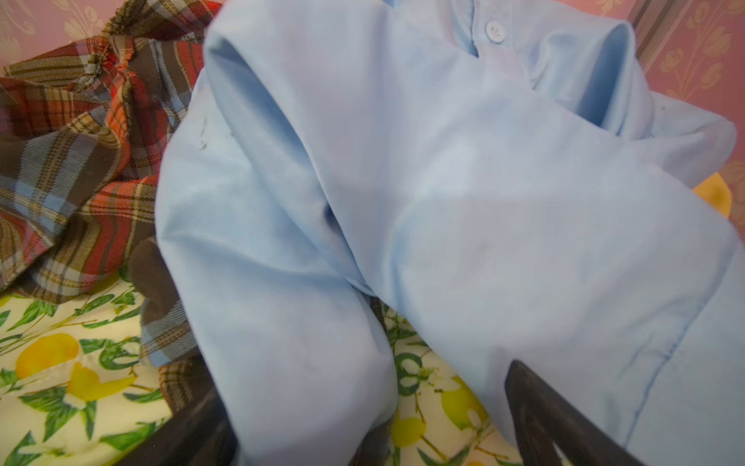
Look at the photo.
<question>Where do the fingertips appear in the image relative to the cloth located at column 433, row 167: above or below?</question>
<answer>below</answer>
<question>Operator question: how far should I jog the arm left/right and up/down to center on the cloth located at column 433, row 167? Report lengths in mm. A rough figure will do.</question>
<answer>right by 27 mm, up by 58 mm</answer>
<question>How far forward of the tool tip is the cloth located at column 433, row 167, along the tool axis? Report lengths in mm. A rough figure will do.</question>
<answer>51 mm</answer>
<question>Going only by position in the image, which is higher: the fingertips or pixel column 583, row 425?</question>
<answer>the fingertips</answer>
